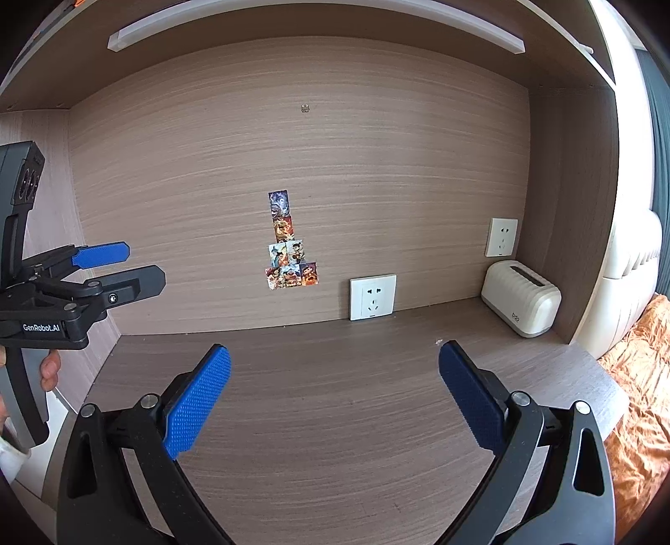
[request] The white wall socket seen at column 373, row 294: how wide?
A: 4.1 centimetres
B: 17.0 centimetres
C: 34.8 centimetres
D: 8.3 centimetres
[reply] D
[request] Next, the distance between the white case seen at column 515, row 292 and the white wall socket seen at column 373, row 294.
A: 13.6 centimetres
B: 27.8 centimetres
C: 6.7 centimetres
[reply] B
